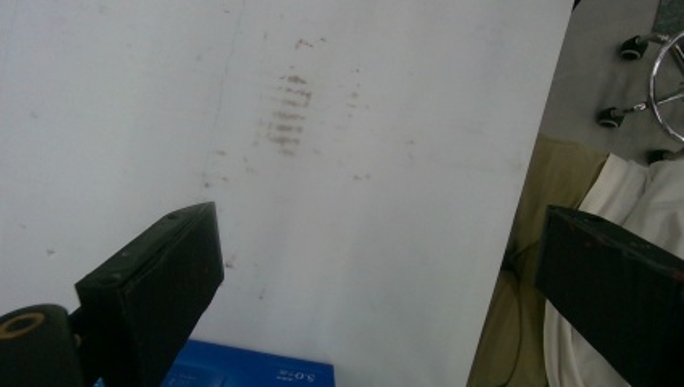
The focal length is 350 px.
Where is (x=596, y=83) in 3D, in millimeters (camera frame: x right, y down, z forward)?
(789, -346, 1078)

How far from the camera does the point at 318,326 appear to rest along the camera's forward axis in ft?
1.095

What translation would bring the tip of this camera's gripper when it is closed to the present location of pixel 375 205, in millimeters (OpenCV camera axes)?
(22, 3, 220)

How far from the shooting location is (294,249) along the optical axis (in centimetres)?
32.8

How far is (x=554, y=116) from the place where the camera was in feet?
3.498

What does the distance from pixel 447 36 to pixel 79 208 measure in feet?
1.218

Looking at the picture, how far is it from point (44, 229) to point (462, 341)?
0.402 metres

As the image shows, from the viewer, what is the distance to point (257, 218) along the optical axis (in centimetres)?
32.3

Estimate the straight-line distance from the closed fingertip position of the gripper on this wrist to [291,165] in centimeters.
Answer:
21.9

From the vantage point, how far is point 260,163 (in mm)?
320

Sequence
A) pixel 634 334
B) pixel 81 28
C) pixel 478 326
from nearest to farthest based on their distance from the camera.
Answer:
pixel 634 334 → pixel 81 28 → pixel 478 326

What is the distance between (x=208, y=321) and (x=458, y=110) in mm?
308

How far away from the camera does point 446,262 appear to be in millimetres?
344

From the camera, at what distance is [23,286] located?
30.6 cm

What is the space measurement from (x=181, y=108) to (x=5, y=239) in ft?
0.620

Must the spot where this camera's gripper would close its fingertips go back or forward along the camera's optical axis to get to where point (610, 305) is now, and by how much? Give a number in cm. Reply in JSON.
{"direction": "back", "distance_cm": 4.1}

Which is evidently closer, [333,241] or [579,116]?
[333,241]

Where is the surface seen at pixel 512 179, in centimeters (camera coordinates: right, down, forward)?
(16.8, -1.4, 34.6)

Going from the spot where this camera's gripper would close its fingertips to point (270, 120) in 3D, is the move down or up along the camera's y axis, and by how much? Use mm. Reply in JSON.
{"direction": "up", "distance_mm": 75}

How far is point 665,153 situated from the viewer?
111.4 cm

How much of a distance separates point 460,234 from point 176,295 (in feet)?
1.017

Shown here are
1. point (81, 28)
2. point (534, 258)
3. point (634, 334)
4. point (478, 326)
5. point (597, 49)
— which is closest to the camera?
point (634, 334)

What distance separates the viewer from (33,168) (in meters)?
0.301

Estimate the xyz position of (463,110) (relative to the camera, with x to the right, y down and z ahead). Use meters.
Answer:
(0.117, -0.081, 0.337)

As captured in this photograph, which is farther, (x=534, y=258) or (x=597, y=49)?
(x=597, y=49)

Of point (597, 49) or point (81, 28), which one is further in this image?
point (597, 49)

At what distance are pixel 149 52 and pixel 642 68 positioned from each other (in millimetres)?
1391
